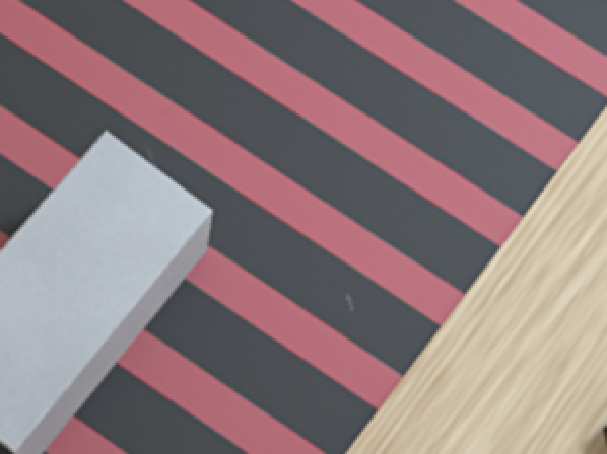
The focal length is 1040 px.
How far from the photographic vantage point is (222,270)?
0.270 meters

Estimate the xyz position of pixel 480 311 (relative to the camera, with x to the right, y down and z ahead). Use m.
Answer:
(0.046, 0.022, 0.275)

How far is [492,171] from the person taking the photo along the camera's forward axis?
28.8 cm

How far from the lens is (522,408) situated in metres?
0.269

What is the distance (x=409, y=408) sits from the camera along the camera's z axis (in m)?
0.265

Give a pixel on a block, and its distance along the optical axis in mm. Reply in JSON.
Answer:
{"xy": [63, 298], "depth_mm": 227}

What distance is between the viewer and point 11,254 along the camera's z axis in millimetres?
228

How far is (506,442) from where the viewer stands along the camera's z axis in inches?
10.45

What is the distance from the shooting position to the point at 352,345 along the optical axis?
0.268 m

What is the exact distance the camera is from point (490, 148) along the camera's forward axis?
29.0 cm
